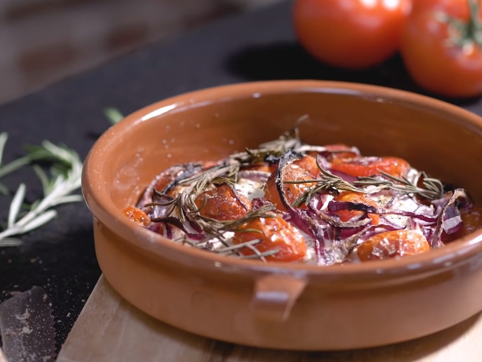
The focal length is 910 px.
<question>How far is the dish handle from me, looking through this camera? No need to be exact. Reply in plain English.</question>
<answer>From the lens, the dish handle is about 33cm away.</answer>
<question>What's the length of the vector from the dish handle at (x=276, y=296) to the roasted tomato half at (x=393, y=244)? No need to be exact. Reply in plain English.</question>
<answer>In the real scene, the dish handle at (x=276, y=296) and the roasted tomato half at (x=393, y=244) are separated by 7cm, point to point.</answer>
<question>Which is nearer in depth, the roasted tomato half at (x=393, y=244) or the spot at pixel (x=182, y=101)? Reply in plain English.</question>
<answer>Between the roasted tomato half at (x=393, y=244) and the spot at pixel (x=182, y=101), the one closer to the camera is the roasted tomato half at (x=393, y=244).</answer>
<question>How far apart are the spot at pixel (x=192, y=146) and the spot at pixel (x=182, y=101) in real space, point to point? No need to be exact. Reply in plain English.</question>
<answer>The 3D distance between the spot at pixel (x=192, y=146) and the spot at pixel (x=182, y=101) comes to 3cm.</answer>
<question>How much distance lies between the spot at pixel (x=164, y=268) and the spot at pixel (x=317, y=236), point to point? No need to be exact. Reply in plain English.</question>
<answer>The estimated distance from the spot at pixel (x=317, y=236) to the spot at pixel (x=164, y=268) is 7cm.</answer>
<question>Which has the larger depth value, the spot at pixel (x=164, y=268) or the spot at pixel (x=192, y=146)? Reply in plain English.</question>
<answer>Looking at the spot at pixel (x=164, y=268) and the spot at pixel (x=192, y=146), the one further back is the spot at pixel (x=192, y=146).</answer>
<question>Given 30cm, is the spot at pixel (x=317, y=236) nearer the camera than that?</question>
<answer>no</answer>
